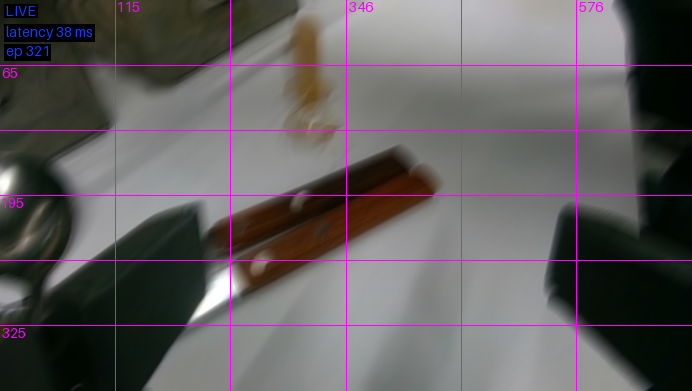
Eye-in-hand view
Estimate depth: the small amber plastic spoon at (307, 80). about 21.3 centimetres
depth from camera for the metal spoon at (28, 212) about 13.1 centimetres
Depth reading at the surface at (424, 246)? about 16.0 centimetres
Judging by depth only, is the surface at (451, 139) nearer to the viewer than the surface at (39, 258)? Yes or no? no
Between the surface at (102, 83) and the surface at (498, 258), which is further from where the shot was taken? the surface at (102, 83)
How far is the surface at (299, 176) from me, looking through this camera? about 17.6 centimetres
